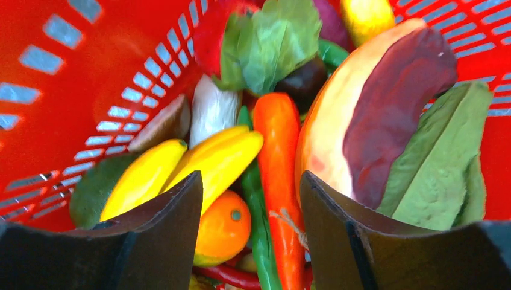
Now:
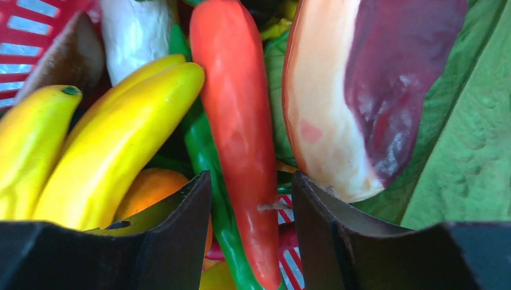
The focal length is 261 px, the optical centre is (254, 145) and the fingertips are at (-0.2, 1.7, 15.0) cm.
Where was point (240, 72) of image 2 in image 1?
[286, 141]
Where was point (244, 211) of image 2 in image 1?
[280, 239]
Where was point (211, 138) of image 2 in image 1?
[260, 185]
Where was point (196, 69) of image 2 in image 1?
[259, 137]
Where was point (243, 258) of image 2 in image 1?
[275, 276]
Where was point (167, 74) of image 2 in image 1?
[241, 138]
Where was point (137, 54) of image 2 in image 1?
[213, 124]
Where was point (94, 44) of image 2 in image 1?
[188, 115]
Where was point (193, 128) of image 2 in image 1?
[249, 177]
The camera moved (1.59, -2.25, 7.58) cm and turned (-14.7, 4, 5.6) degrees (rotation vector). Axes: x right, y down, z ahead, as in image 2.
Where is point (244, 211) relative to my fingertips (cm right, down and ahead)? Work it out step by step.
Same point in image 1: (280, 239)
Lens distortion: small
Corrected for the turn = (280, 239) rotated by (14.7, -4, -5.6) degrees = (266, 166)
Shift in y = 166 - 211 = -45 px
Pixels from centre = 166 - 145 = 21 px
Depth = (focal length × move down - pixels from centre × move ahead) / shift = (261 × (-2.25) - 21 × 7.58) / (-45) = (-587.25 - 159.18) / (-45) = -746.43 / (-45) = 16.6 cm
Right of the camera = (x - centre x) × depth / focal length = (244 - 254) × 16.6 / 261 = -0.6 cm
Down from the camera = (y - centre y) × depth / focal length = (211 - 145) × 16.6 / 261 = 4.2 cm
Offset = (right, down, depth) - fingertips = (-0.6, 4.2, 16.6) - (-0.2, 1.7, 15.0) = (-0.4, 2.5, 1.6) cm
Is that point where the fingertips would close? no
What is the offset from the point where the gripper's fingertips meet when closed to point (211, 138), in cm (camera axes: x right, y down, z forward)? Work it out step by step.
Same point in image 1: (260, 185)
Lens distortion: small
Corrected for the turn = (260, 185) rotated by (14.7, -4, -5.6) degrees = (242, 118)
Shift in x = 242 - 211 = 31 px
Pixels from centre = 242 - 254 = -12 px
Depth = (focal length × move right - pixels from centre × move ahead) / shift = (261 × 1.59 - (-12) × 7.58) / 31 = (414.99 - (-90.96)) / 31 = 505.95 / 31 = 16.3 cm
Right of the camera = (x - centre x) × depth / focal length = (211 - 254) × 16.3 / 261 = -2.7 cm
Down from the camera = (y - centre y) × depth / focal length = (138 - 145) × 16.3 / 261 = -0.4 cm
Offset = (right, down, depth) - fingertips = (-2.7, -0.4, 16.3) - (-0.2, 1.7, 15.0) = (-2.5, -2.1, 1.3) cm
Is that point where the fingertips would close? no
